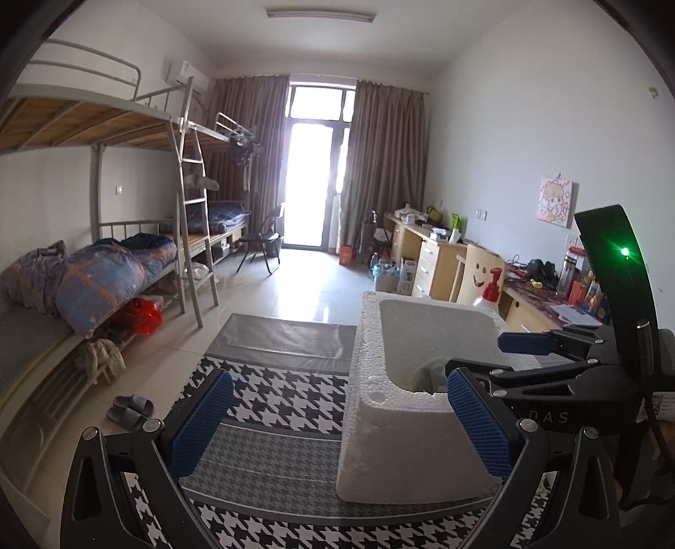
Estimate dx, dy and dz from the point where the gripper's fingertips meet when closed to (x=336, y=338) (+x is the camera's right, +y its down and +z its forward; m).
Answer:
(-0.005, 0.050, 0.360)

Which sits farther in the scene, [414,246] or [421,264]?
[414,246]

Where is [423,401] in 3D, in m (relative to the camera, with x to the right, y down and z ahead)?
(0.051, 0.066, 0.145)

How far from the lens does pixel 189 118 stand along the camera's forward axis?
8.359 feet

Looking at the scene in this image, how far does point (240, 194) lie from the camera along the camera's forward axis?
10.990ft

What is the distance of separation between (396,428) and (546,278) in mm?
1466

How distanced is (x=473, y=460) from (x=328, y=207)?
3835mm

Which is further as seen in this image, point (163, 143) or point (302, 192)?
point (302, 192)

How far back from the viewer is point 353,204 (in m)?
3.561

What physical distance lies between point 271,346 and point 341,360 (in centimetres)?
12.5

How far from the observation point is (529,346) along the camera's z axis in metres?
0.173

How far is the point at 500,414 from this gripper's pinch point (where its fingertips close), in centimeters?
8.3

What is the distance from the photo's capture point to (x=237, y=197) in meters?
3.374

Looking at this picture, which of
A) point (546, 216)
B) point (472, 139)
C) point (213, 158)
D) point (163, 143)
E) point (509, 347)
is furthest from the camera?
point (213, 158)

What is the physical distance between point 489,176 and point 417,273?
3.750ft

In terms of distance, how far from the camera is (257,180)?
10.690 feet

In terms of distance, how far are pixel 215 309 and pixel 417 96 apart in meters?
3.897

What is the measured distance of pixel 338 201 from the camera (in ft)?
12.045

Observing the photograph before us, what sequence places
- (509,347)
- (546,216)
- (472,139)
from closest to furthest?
(509,347)
(546,216)
(472,139)

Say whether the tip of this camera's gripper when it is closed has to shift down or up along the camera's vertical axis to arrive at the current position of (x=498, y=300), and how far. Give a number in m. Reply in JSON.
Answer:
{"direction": "up", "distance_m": 0.026}

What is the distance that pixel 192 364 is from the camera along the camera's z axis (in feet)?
4.362

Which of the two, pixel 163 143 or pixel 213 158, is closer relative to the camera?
pixel 163 143

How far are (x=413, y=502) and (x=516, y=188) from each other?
83.48 inches

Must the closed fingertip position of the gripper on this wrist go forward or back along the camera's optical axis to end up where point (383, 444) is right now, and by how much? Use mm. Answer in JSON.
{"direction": "forward", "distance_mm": 20}

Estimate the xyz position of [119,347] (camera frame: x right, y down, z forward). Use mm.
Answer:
(-1304, 315, 1102)

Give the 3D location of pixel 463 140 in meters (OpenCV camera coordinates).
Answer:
(1.370, -1.697, 2.273)

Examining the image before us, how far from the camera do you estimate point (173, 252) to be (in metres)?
1.527
